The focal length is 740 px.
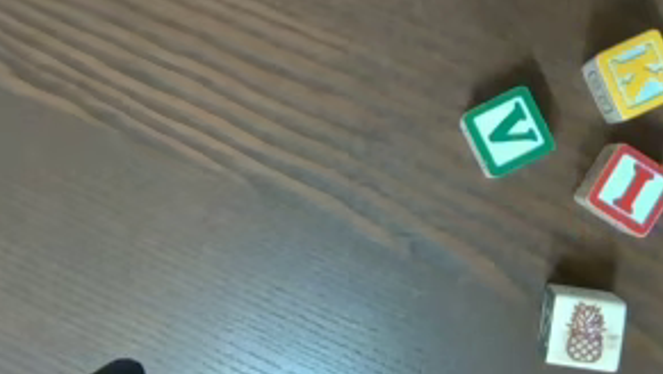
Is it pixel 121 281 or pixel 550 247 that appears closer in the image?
pixel 550 247

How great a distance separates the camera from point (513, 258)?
335 millimetres

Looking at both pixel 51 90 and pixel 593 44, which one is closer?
pixel 593 44

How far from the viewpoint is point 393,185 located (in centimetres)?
34.2

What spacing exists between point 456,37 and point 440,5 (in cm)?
1.7

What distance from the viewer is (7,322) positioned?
0.37 m

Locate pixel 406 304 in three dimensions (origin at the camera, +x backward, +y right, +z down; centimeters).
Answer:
(-34.2, 3.5, 5.3)

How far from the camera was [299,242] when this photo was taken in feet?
1.14

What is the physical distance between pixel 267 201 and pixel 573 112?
147 mm

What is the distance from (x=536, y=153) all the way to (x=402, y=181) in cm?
6.6

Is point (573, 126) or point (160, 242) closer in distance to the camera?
point (573, 126)

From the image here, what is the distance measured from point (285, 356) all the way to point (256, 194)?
0.247 ft

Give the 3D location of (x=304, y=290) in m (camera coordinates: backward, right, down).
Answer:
(-0.348, -0.011, 0.047)

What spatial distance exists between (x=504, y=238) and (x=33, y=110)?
0.23m

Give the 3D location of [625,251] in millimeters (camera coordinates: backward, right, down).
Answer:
(-328, 135, 30)

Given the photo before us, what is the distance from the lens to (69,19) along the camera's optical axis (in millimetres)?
361

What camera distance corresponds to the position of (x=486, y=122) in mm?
306

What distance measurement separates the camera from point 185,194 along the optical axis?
1.163 feet

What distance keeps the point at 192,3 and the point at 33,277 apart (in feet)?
0.48

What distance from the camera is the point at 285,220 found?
348mm

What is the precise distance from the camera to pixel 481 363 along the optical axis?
337 mm
